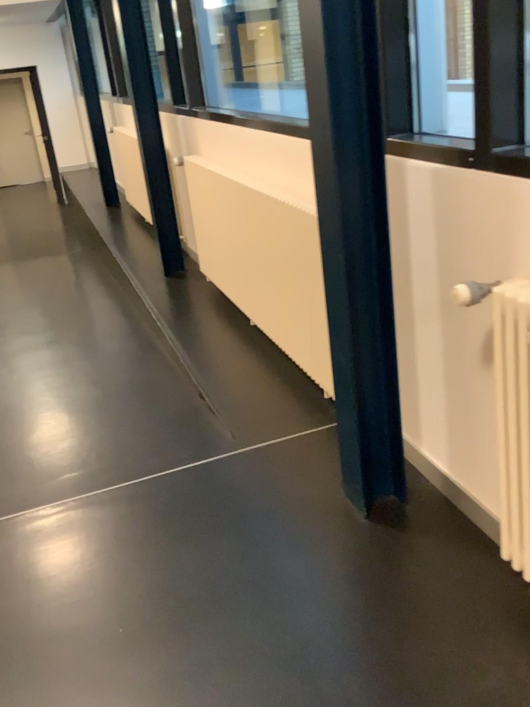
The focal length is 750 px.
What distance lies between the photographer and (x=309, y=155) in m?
2.23

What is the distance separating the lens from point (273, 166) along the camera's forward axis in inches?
126

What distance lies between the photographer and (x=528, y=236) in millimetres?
1699

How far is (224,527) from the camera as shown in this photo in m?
2.42

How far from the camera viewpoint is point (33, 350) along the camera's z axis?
14.8 feet

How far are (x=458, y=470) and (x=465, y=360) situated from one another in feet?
1.28

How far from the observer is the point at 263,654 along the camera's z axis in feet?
6.23

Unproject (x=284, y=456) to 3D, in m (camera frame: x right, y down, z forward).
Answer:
(0.07, 0.38, 2.79)

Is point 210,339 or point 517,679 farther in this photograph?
point 210,339

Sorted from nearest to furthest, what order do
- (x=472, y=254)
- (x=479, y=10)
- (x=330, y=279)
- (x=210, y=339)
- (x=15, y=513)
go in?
(x=479, y=10) < (x=472, y=254) < (x=330, y=279) < (x=15, y=513) < (x=210, y=339)

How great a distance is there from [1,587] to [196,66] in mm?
3459

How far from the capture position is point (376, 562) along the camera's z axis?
217 centimetres

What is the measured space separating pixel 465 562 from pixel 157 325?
2760 millimetres

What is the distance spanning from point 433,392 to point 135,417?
1457 mm

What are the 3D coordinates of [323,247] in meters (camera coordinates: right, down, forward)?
(0.17, -0.30, 2.13)

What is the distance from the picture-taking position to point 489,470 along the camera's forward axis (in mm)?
2117

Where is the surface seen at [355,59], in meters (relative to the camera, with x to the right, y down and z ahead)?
(0.24, -0.77, 1.93)

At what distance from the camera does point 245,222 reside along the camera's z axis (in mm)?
3584

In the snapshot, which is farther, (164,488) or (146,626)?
(164,488)

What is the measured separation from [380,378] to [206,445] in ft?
3.24

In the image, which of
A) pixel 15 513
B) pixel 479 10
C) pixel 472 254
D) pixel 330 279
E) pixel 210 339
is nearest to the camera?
pixel 479 10

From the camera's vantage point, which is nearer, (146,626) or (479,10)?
(479,10)

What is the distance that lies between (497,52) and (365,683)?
1.53 m
